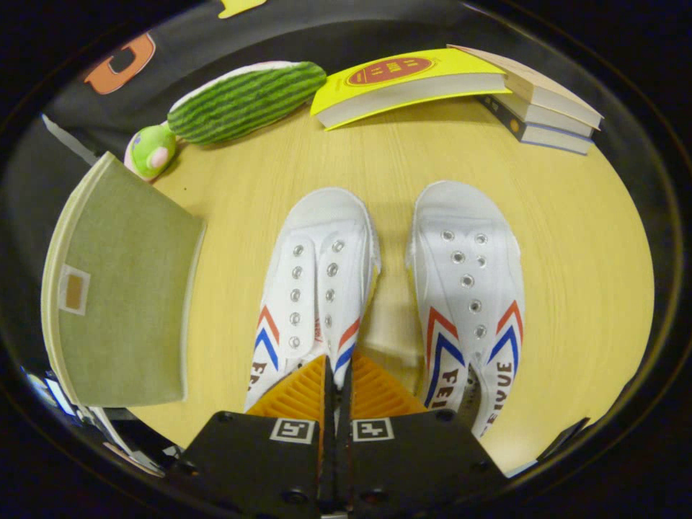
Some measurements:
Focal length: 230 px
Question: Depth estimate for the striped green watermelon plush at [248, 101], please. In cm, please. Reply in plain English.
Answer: The z-distance from the camera to the striped green watermelon plush at [248, 101] is 23.4 cm.

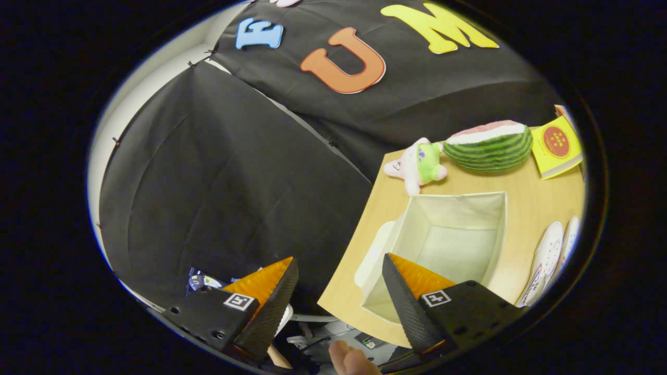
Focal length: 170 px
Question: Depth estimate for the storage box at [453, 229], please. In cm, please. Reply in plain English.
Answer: The z-distance from the camera to the storage box at [453, 229] is 34.6 cm.

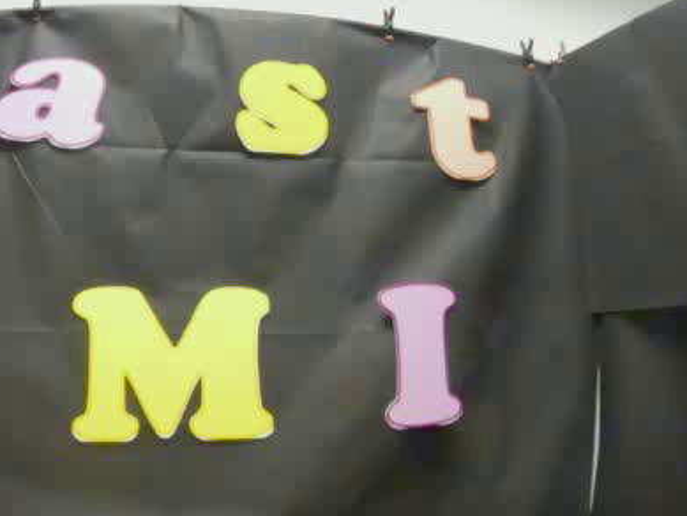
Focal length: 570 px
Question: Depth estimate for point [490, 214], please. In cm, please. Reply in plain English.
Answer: The z-distance from the camera to point [490, 214] is 113.6 cm.

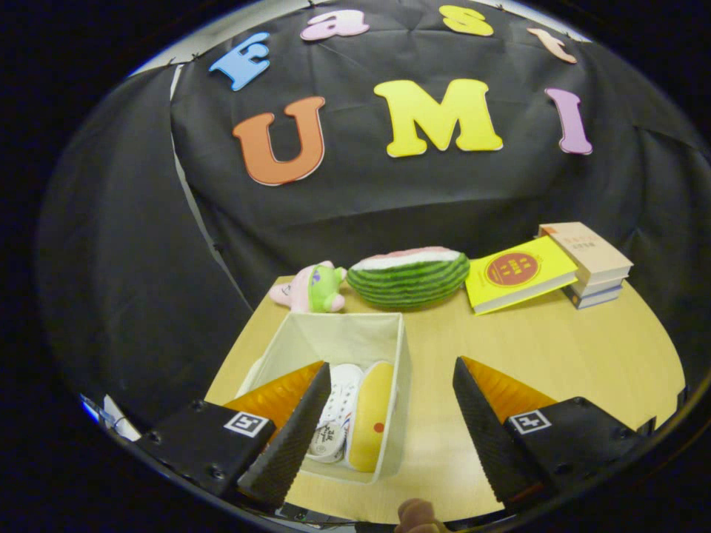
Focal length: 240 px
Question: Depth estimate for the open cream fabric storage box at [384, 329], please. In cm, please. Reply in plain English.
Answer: The z-distance from the camera to the open cream fabric storage box at [384, 329] is 33.7 cm.

